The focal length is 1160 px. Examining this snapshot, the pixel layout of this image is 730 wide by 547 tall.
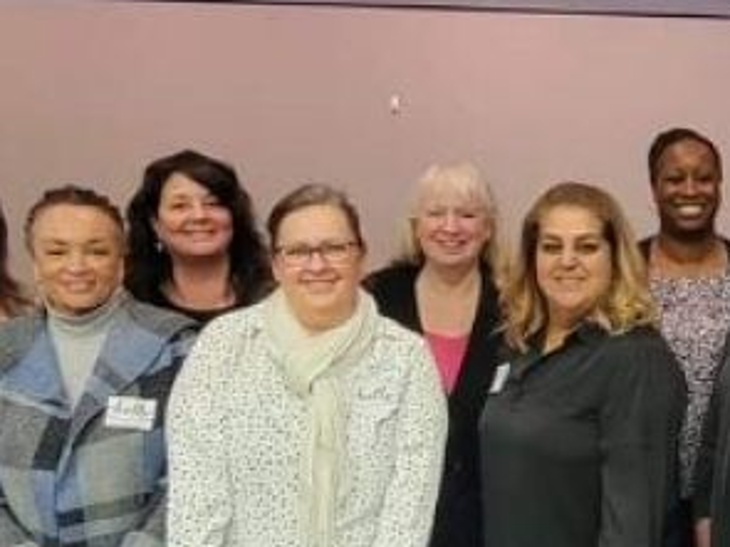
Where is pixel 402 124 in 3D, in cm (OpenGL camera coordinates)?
(15, 51, -413)

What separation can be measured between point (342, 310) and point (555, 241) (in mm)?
376

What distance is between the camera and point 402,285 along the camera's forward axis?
245cm

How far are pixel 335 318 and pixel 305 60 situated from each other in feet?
7.52

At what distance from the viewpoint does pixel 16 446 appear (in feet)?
7.33

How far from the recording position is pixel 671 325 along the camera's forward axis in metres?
2.48

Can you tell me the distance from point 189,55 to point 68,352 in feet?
6.97

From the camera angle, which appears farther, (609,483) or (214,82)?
(214,82)

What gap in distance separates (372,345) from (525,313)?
10.8 inches

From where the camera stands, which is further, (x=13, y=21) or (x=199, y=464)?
(x=13, y=21)

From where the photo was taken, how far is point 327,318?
2.01 metres

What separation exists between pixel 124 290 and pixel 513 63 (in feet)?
6.57

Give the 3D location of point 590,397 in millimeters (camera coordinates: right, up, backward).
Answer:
(375, -207, -1905)

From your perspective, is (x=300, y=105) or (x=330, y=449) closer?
(x=330, y=449)

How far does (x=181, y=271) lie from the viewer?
2688 millimetres

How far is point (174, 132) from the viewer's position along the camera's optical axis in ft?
13.9

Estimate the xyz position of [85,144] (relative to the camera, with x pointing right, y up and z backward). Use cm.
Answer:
(-89, 42, -429)

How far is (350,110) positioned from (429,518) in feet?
7.87

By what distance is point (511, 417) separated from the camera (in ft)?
6.42

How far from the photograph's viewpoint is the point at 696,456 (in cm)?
212

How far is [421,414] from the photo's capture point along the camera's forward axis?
196 centimetres
